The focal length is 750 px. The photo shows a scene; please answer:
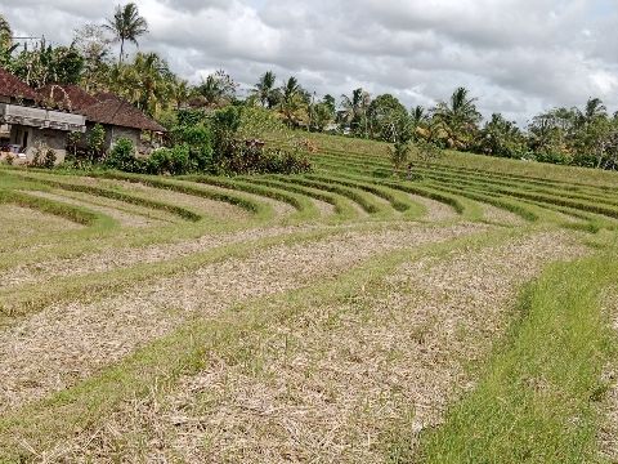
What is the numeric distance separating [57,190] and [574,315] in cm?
2252

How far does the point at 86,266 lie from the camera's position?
1338 cm

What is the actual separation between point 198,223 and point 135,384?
1334cm

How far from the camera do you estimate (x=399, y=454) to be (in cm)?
629

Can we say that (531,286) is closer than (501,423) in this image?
No

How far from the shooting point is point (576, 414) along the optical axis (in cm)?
786

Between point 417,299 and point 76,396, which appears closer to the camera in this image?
point 76,396

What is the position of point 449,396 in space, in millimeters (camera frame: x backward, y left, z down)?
(-7815, -1476, 1718)

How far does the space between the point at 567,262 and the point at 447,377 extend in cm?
979

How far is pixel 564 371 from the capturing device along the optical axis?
28.6ft

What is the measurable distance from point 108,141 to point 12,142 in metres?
6.01

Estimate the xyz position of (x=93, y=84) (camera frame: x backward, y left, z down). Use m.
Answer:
(-59.47, 17.18, -11.75)

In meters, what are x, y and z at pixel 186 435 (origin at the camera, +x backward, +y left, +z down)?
(-6.19, 1.02, 1.68)

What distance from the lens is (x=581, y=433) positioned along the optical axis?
695cm

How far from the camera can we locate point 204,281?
12536 millimetres

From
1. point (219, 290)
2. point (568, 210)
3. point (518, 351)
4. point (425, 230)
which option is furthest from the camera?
point (568, 210)

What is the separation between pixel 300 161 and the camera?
44593 millimetres

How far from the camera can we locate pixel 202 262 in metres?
13.9

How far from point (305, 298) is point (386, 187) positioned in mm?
28111

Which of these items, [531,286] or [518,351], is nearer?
[518,351]

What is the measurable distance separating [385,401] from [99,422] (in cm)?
281

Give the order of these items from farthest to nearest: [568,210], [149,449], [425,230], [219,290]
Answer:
[568,210], [425,230], [219,290], [149,449]

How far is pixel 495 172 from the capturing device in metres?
55.7
